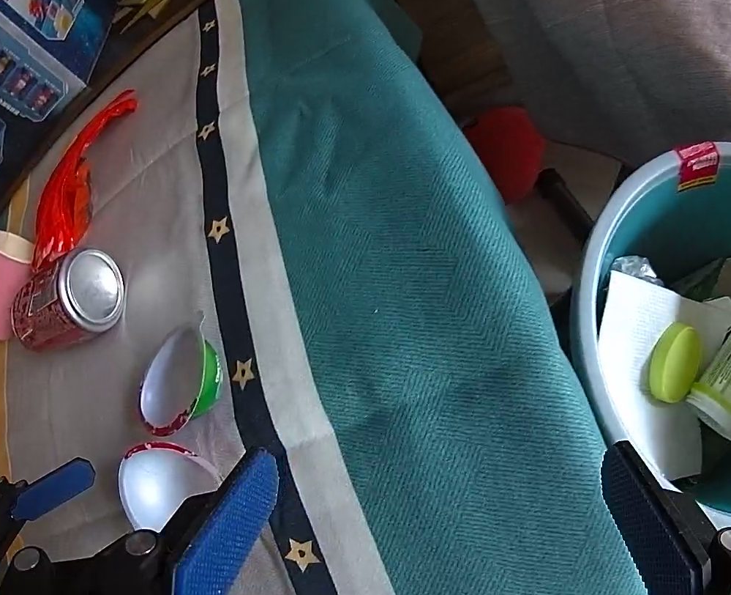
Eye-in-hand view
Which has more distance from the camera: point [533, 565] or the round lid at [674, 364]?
round lid at [674, 364]

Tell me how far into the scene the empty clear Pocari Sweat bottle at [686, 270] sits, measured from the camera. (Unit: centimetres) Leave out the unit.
Not visible

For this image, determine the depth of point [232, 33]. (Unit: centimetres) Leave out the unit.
34.9

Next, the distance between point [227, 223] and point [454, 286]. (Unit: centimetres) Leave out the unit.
14.2

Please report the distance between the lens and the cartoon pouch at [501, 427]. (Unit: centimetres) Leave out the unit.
Can't see any cartoon pouch

